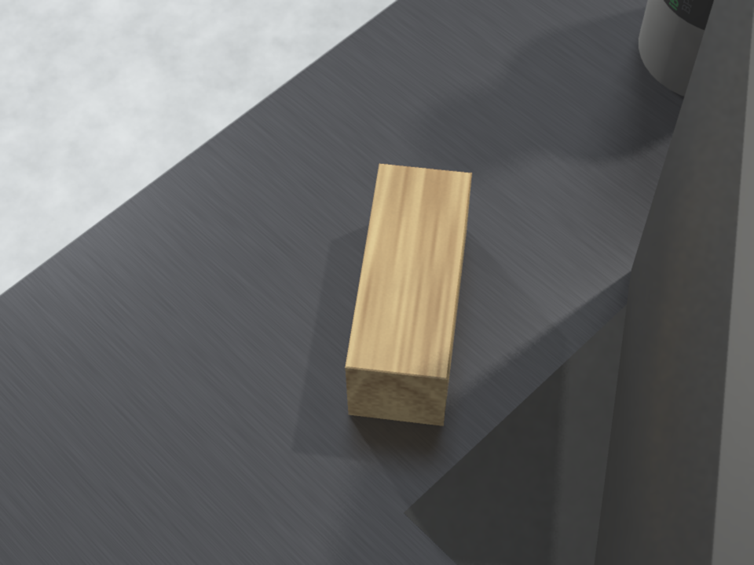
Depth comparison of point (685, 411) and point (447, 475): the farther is point (447, 475).
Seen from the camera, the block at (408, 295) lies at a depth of 0.432 m.
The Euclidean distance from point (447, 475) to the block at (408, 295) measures 0.064 m.
